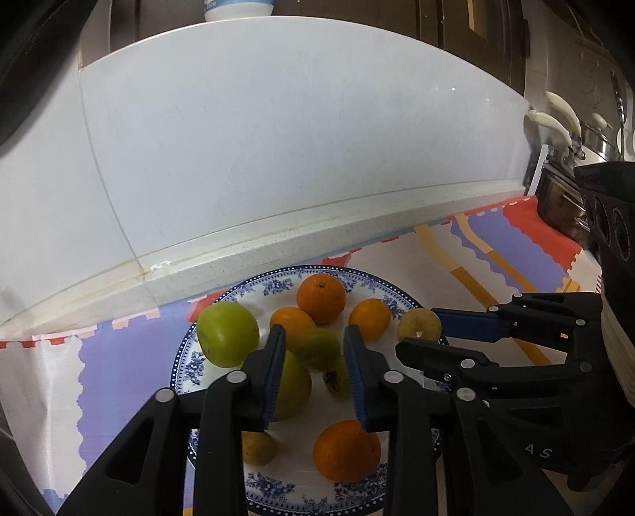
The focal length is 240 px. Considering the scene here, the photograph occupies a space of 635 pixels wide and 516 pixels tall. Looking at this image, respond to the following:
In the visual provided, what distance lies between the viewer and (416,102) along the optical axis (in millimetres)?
196

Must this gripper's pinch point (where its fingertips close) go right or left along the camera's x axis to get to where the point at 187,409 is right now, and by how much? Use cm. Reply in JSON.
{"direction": "left", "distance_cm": 4.2}

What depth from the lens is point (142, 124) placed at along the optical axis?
122mm

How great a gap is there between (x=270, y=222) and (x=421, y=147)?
0.193 metres

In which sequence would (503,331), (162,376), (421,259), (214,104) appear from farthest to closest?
(421,259), (162,376), (214,104), (503,331)

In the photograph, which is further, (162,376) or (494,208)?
(494,208)

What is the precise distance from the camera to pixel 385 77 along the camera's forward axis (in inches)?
6.63

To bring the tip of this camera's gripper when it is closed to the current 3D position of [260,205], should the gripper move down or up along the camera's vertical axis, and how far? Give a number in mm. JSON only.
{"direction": "up", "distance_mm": 93}

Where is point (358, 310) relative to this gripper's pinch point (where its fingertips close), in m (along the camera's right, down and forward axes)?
(0.034, -0.003, 0.054)

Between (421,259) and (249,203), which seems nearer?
(249,203)

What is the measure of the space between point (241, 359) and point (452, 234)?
0.304 metres

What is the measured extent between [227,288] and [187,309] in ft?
0.148

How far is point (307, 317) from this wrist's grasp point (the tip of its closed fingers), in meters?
0.053

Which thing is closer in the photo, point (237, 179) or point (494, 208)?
point (237, 179)

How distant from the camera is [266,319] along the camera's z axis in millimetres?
207

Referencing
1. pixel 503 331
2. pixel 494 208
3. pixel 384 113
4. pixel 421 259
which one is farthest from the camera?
pixel 494 208

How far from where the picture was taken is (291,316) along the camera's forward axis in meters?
0.179

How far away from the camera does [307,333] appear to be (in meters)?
0.165

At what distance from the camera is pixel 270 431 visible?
0.137 meters

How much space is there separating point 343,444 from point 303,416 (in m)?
0.049

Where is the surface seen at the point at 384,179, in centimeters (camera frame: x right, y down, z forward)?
(7.7, -10.0, 25.0)

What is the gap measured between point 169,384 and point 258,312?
103 millimetres

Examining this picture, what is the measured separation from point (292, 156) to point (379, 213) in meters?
0.119

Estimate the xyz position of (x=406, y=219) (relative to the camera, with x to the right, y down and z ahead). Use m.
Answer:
(0.114, -0.062, 0.281)

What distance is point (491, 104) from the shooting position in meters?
0.224

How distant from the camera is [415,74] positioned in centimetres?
17.3

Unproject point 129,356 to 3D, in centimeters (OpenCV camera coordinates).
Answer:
(-17.5, 8.2, 17.0)
